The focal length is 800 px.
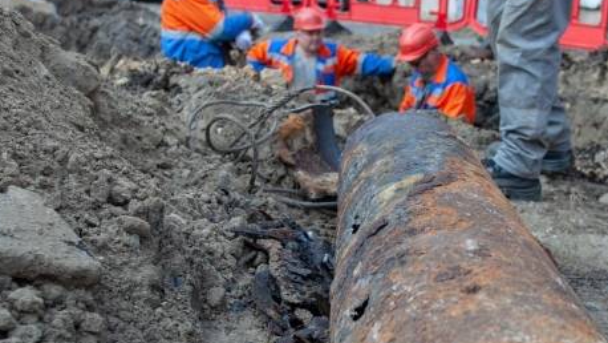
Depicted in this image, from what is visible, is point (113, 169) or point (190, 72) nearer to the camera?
point (113, 169)

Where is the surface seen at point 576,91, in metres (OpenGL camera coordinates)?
(2.18, 0.64, -6.30)

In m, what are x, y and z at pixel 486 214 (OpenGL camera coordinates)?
(0.45, -0.11, -1.97)

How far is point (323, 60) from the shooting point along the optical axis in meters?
6.01

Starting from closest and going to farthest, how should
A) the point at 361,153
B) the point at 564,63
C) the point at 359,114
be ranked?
the point at 361,153
the point at 359,114
the point at 564,63

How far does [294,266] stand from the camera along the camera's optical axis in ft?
9.54

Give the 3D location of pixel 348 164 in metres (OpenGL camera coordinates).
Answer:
(0.16, 0.03, -2.93)

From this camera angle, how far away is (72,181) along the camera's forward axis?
7.94 feet

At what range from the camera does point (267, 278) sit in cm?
277

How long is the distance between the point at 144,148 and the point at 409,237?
184cm

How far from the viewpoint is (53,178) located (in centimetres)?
236

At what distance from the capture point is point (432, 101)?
5498mm

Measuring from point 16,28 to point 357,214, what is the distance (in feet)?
5.72

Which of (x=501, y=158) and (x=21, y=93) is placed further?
(x=501, y=158)

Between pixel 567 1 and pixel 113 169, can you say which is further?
pixel 567 1

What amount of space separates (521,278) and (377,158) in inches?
42.0

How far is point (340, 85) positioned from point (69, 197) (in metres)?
4.35

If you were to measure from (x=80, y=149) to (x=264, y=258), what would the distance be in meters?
0.77

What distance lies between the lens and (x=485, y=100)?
6.25 metres

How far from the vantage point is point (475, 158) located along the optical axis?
8.57 feet

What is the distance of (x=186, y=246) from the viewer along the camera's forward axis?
2685 millimetres

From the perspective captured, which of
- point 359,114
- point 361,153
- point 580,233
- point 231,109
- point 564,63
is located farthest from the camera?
point 564,63

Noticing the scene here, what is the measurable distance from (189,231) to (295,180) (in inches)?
49.8
